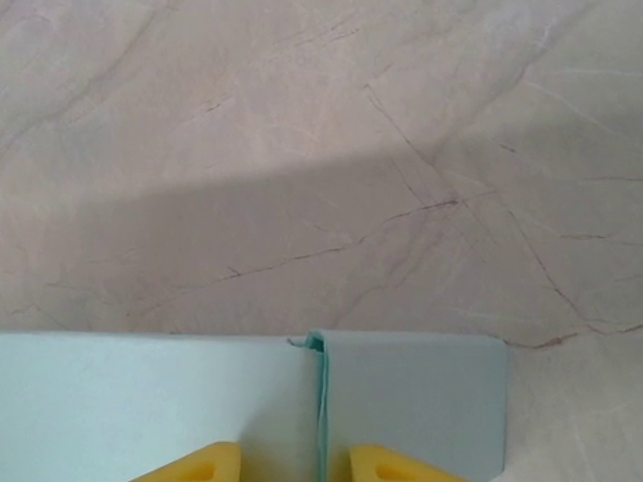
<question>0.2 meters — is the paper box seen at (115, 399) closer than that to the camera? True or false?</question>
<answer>True.</answer>
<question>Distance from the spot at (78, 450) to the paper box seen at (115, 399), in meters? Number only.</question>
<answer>0.018</answer>
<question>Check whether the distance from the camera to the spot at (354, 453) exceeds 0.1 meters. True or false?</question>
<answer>False.</answer>
